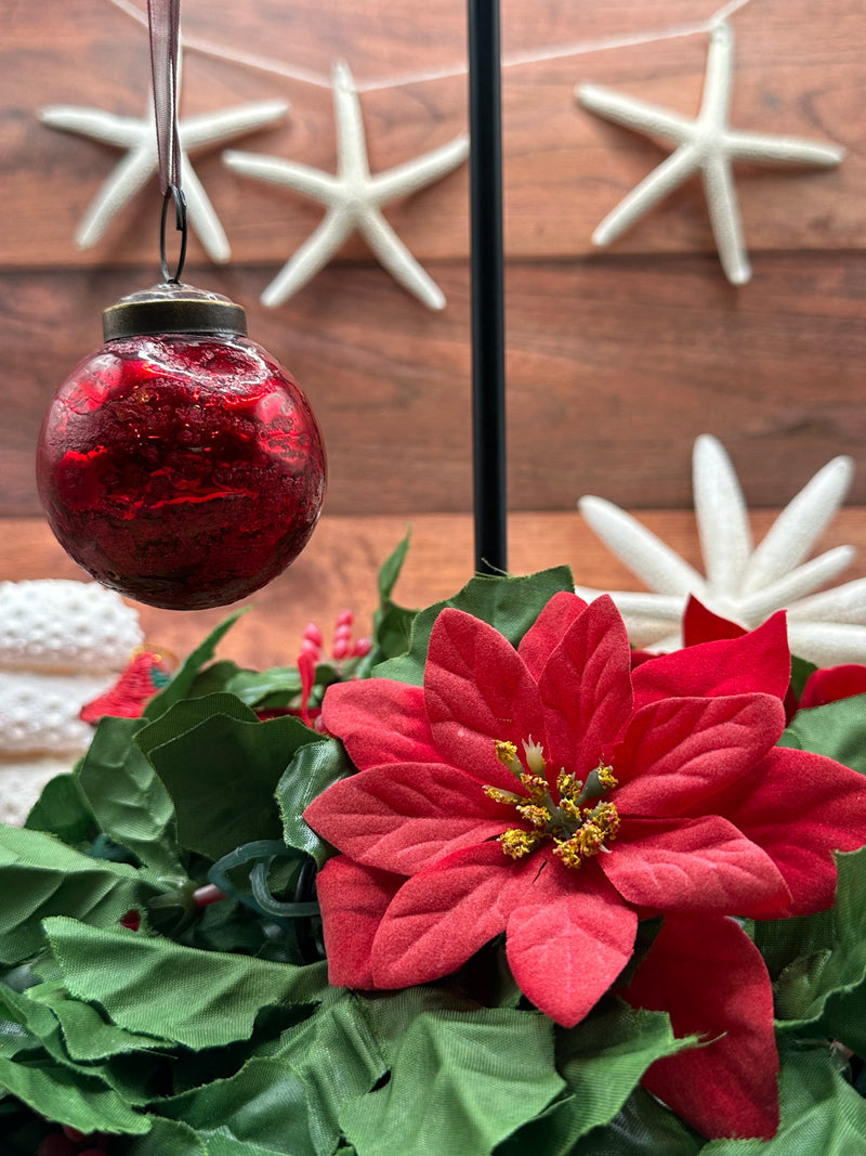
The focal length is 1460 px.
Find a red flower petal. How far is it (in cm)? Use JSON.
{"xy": [713, 1012], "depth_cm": 27.1}
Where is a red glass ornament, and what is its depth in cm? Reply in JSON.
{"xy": [180, 455], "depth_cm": 29.7}
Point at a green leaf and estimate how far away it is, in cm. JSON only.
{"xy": [174, 983], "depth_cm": 29.2}
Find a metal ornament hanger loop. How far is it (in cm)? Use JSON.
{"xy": [180, 229], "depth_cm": 31.9}
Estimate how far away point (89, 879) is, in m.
0.31
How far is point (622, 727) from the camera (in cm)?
29.0
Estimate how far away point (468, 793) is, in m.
0.30
